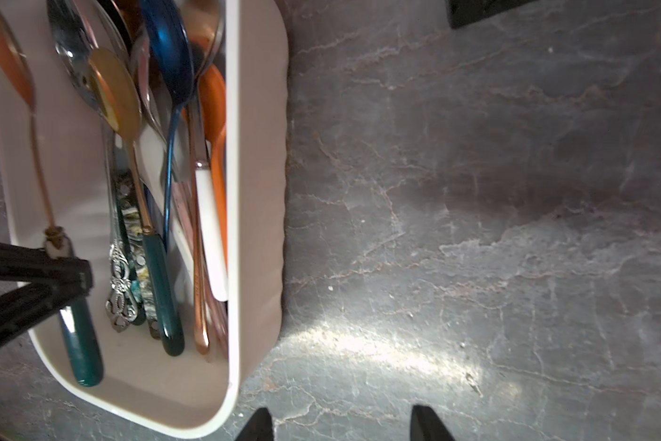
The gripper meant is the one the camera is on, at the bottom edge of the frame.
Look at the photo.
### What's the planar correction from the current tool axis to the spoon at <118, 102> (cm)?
left 13.3, up 7.6

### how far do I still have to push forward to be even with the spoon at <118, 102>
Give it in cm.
14.0

